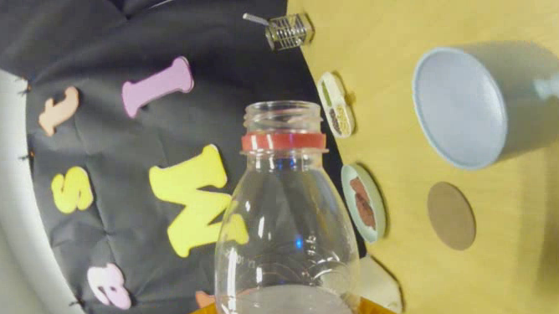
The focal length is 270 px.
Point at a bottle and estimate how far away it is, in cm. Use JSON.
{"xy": [285, 295], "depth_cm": 8.8}
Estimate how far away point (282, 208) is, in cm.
9.1
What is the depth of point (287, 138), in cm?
9.2
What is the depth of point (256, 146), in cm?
9.4
